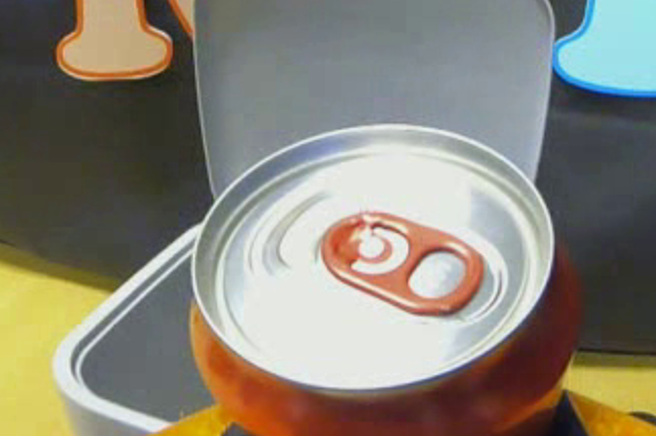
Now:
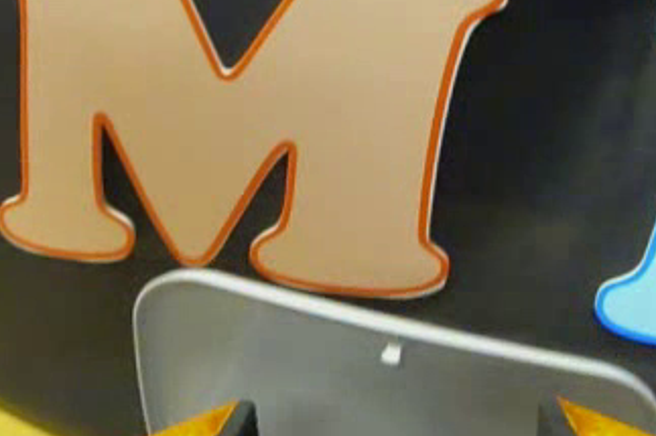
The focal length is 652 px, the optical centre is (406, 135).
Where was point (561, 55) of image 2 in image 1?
out of view
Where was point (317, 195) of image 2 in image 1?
out of view
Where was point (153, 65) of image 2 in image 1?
out of view
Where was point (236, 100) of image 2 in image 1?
out of view
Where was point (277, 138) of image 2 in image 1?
out of view
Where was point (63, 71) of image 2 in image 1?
out of view
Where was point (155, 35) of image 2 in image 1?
out of view
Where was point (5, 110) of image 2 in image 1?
out of view
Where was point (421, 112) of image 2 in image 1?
out of view
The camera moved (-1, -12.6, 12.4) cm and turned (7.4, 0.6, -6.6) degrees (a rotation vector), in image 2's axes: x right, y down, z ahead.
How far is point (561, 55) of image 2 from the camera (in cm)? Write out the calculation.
In image 1: out of view, so can't triangulate
Estimated depth ≈ 41.9 cm
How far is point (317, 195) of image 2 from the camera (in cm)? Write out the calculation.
In image 1: out of view, so can't triangulate
Estimated depth ≈ 44.2 cm
